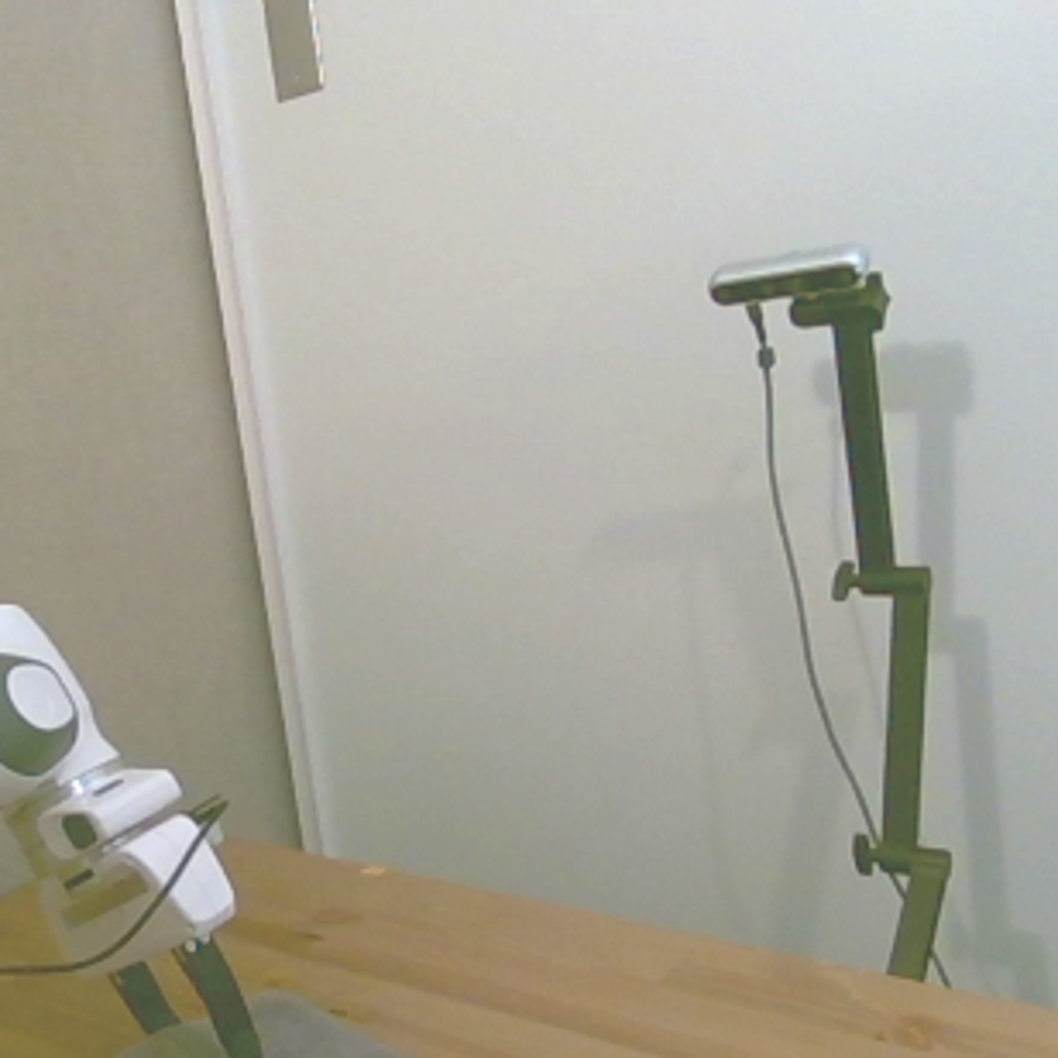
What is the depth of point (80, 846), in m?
0.855
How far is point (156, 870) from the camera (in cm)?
82.6
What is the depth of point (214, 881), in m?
0.840
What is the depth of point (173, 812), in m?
0.860
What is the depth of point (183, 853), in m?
0.838
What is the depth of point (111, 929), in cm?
90.6
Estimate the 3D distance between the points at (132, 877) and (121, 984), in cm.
12.0
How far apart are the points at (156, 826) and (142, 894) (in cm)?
4.7
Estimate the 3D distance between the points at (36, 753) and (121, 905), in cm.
13.5
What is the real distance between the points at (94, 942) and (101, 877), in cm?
7.3
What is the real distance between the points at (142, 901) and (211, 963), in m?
0.059
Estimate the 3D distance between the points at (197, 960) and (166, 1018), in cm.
10.8
